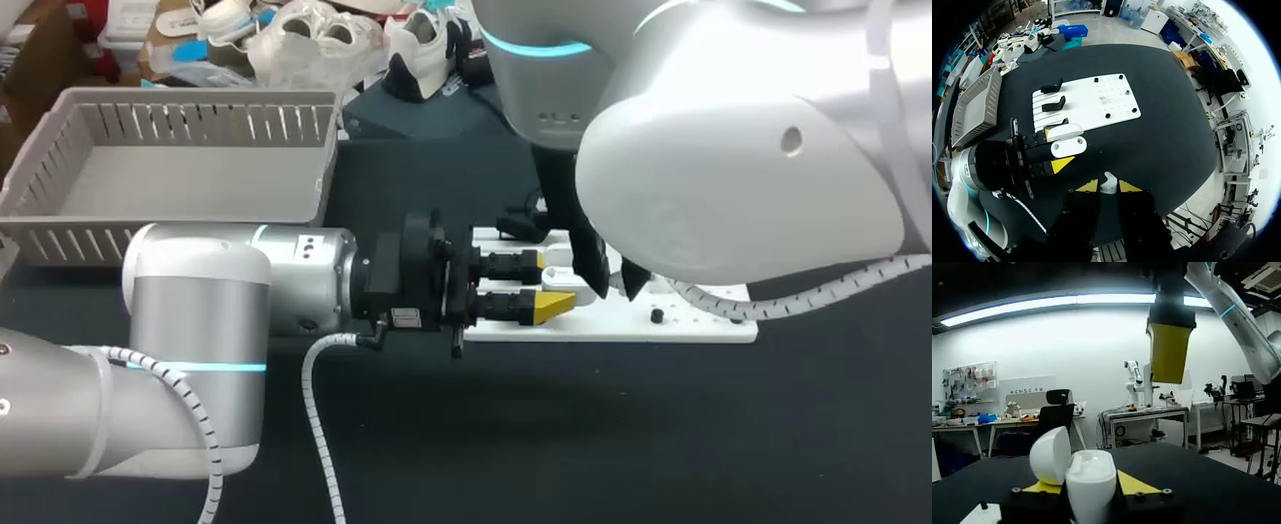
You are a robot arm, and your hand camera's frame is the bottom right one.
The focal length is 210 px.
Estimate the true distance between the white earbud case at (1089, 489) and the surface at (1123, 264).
approx. 3.46 metres
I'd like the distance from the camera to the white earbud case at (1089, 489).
approx. 0.08 metres
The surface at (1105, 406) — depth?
approx. 3.09 metres
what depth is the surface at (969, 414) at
approx. 2.86 metres
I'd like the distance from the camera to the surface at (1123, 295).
approx. 2.86 metres
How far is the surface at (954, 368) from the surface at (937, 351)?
approx. 0.66 metres
